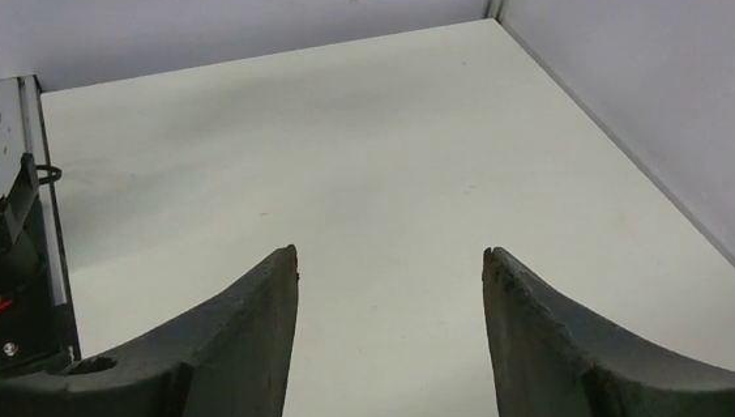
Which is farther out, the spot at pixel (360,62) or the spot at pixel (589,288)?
the spot at pixel (360,62)
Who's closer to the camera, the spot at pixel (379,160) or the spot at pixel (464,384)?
the spot at pixel (464,384)
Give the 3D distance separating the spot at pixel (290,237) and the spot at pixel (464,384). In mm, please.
roughly 241 mm
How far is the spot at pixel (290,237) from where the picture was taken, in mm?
roughly 628 mm
